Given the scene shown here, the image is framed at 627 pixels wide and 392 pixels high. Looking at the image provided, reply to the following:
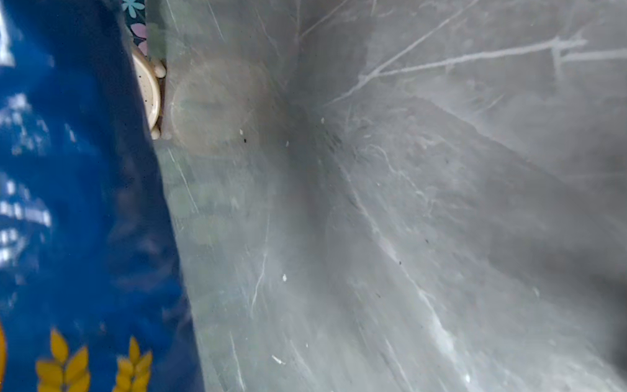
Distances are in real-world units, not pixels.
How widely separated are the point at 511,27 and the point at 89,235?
12.8cm

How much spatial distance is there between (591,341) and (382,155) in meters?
0.099

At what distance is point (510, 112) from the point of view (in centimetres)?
11.7

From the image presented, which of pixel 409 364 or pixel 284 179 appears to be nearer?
pixel 409 364

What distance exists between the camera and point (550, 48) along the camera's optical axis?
0.105 metres

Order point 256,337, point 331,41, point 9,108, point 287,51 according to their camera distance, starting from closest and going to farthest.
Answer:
point 9,108 → point 331,41 → point 287,51 → point 256,337

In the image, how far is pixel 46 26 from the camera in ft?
0.362

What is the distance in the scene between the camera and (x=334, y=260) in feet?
0.677

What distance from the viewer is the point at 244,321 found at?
0.314 meters

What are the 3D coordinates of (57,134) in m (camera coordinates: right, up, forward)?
(-0.060, 0.014, 0.114)

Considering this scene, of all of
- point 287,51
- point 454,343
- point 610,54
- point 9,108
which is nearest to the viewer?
point 610,54

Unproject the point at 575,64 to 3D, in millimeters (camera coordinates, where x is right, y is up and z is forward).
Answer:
(70, 33, 99)

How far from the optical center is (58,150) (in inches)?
4.52

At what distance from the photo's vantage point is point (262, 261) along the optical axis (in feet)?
0.919

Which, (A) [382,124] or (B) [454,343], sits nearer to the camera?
(B) [454,343]

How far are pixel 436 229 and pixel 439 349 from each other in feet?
0.136

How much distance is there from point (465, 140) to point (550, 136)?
0.030m

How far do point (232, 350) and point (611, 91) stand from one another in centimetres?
31.1

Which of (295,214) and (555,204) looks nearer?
(555,204)

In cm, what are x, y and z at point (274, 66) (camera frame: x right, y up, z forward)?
(-2.0, 7.2, 25.4)

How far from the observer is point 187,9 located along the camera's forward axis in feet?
1.323

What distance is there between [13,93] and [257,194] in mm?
176

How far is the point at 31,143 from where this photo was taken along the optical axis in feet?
0.373
